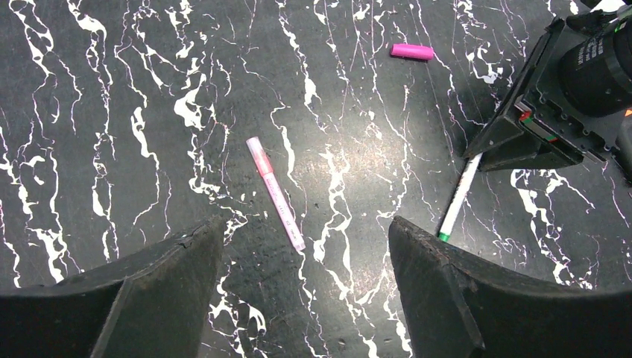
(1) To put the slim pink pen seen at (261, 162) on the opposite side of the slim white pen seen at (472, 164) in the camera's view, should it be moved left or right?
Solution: right
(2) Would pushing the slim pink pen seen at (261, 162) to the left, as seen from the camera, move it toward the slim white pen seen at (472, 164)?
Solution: no
